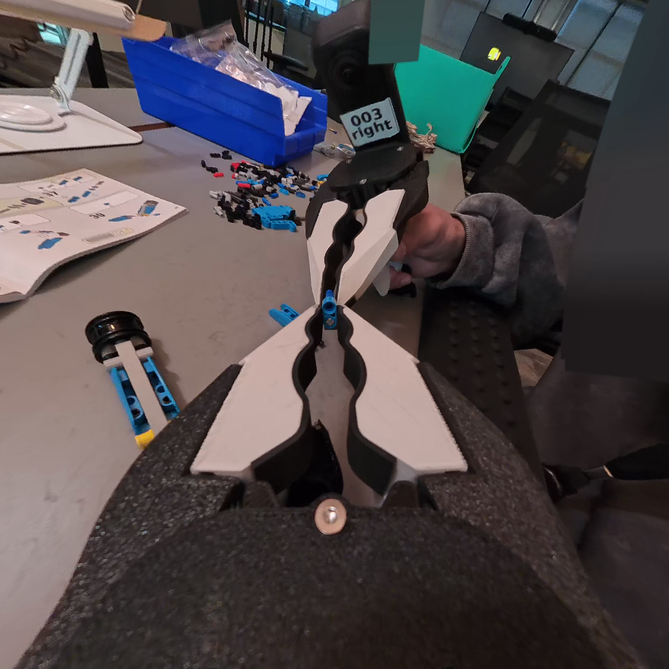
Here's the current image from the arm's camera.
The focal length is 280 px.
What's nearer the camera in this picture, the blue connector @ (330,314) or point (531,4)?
That's the blue connector @ (330,314).

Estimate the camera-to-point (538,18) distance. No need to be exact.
Its depth is about 4.3 meters.

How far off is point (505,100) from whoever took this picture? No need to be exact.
About 2.5 meters from the camera.

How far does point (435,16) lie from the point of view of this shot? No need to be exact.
4.6 meters.

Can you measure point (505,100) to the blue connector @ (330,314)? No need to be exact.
Estimated: 3.5 meters.

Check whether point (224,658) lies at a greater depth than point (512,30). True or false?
false

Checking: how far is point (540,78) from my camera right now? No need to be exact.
Approximately 4.1 meters.

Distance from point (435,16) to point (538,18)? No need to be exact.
I get 1.5 meters.

